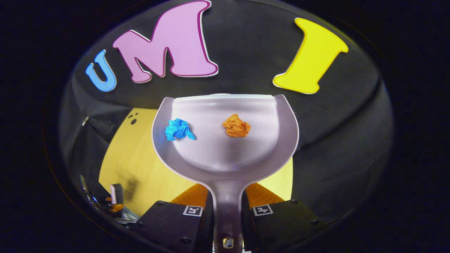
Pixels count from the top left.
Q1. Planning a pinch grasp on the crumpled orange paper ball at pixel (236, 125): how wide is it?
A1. 0.041 m, roughly.

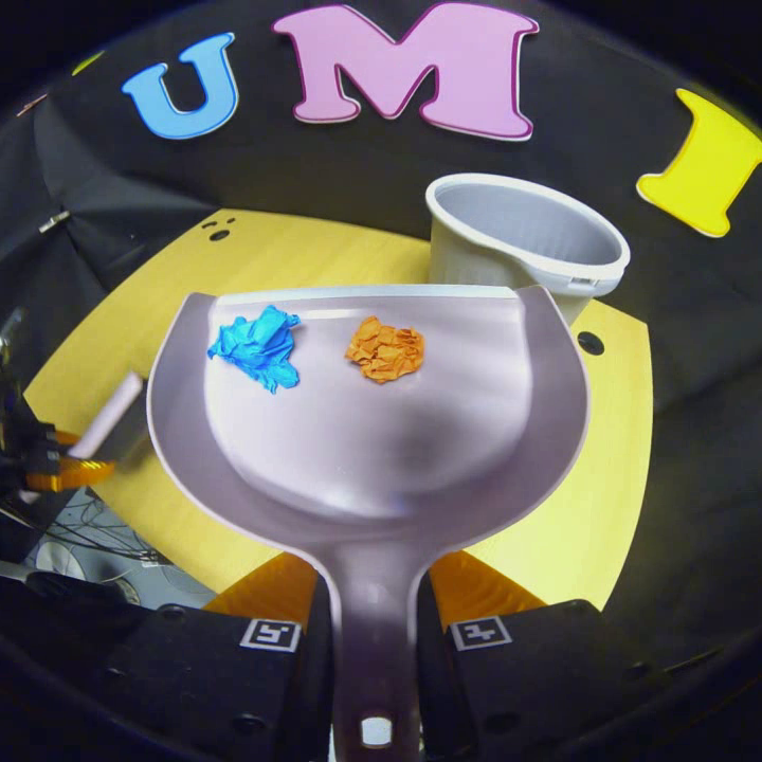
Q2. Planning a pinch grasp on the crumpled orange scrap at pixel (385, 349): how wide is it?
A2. 0.038 m, roughly.

